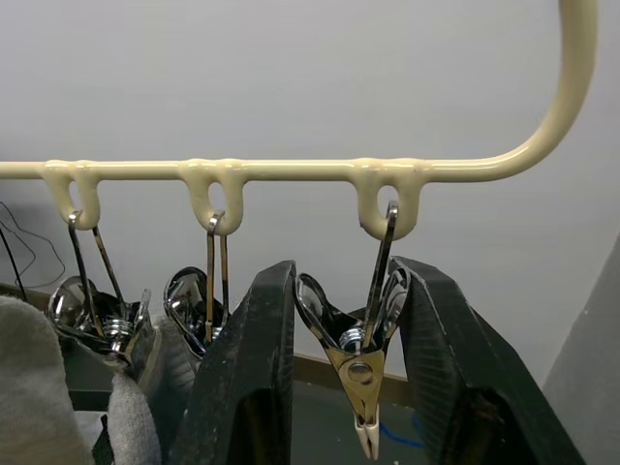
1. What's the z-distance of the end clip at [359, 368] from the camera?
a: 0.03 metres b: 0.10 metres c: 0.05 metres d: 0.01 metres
b
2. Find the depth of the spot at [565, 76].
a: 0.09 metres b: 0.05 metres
a
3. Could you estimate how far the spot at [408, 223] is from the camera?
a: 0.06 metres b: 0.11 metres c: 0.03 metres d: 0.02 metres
b
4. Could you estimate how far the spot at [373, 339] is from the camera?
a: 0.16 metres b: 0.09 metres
b
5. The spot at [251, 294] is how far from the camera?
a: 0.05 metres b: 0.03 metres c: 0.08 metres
c
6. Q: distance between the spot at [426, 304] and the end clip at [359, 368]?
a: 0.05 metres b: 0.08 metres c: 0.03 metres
c
